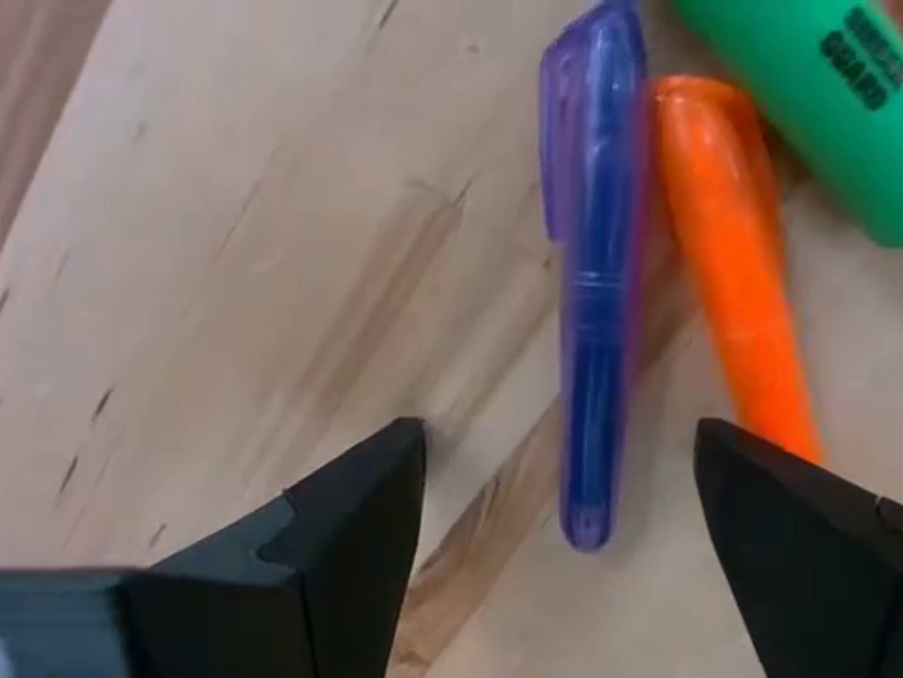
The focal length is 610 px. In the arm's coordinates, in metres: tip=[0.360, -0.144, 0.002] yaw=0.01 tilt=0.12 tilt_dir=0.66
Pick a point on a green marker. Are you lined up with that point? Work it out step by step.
Green marker: pixel (841, 104)
Where the gripper would land: (573, 451)
Error right in the picture ≈ 0.031 m
Error up in the picture ≈ 0.057 m
Picture right, in the arm's axes = (cos(yaw), sin(yaw)) = (cos(0.01), sin(0.01)) = (1.000, 0.010)
Picture up, in the arm's axes = (-sin(yaw), cos(yaw)) = (-0.010, 1.000)
Move = error right * picture right + error up * picture up = 0.031 * (1.000, 0.010) + 0.057 * (-0.010, 1.000) = (0.030, 0.057) m
Target = tip + move = (0.360, -0.144) + (0.030, 0.057) = (0.390, -0.087) m
Distance to move = sqrt(0.030^2 + 0.057^2) = 0.064 m
Lined up (within 0.02 m)? 0.064 >= 0.02, so no
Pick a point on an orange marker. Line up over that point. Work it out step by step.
Orange marker: pixel (732, 264)
Where the gripper would land: (573, 451)
Error right in the picture ≈ 0.020 m
Error up in the picture ≈ 0.035 m
Picture right, in the arm's axes = (cos(yaw), sin(yaw)) = (cos(0.01), sin(0.01)) = (1.000, 0.010)
Picture up, in the arm's axes = (-sin(yaw), cos(yaw)) = (-0.010, 1.000)
Move = error right * picture right + error up * picture up = 0.020 * (1.000, 0.010) + 0.035 * (-0.010, 1.000) = (0.020, 0.035) m
Target = tip + move = (0.360, -0.144) + (0.020, 0.035) = (0.380, -0.109) m
Distance to move = sqrt(0.020^2 + 0.035^2) = 0.040 m
Lined up already (within 0.02 m)? 0.040 >= 0.02, so no
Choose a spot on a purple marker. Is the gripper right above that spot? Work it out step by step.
Purple marker: pixel (597, 264)
Where the gripper would land: (573, 451)
Error right in the picture ≈ 0.000 m
Error up in the picture ≈ 0.036 m
Picture right, in the arm's axes = (cos(yaw), sin(yaw)) = (cos(0.01), sin(0.01)) = (1.000, 0.010)
Picture up, in the arm's axes = (-sin(yaw), cos(yaw)) = (-0.010, 1.000)
Move = error right * picture right + error up * picture up = 0.000 * (1.000, 0.010) + 0.036 * (-0.010, 1.000) = (0.000, 0.036) m
Target = tip + move = (0.360, -0.144) + (0.000, 0.036) = (0.360, -0.108) m
Distance to move = sqrt(0.000^2 + 0.036^2) = 0.036 m
Lined up (within 0.02 m)? 0.036 >= 0.02, so no
